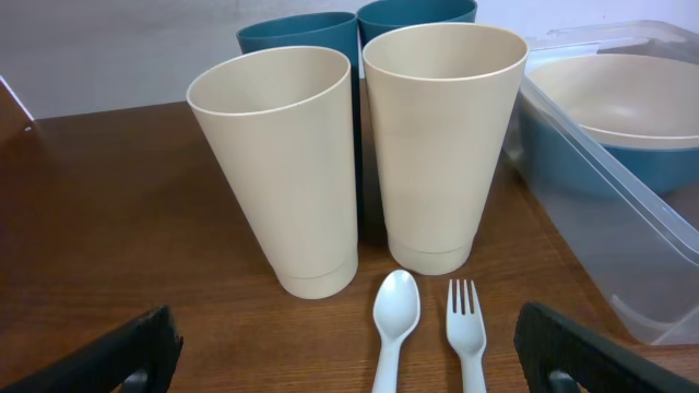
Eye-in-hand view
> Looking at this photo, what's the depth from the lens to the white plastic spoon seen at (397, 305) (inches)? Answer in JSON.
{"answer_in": 10.1}
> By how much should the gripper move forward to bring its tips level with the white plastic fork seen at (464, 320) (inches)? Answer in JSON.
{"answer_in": 4.4}
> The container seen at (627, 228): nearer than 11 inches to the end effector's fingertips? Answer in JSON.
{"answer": true}
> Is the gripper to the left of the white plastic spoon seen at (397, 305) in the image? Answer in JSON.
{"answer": true}
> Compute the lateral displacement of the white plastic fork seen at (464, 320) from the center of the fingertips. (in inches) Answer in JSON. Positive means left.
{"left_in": -3.1}
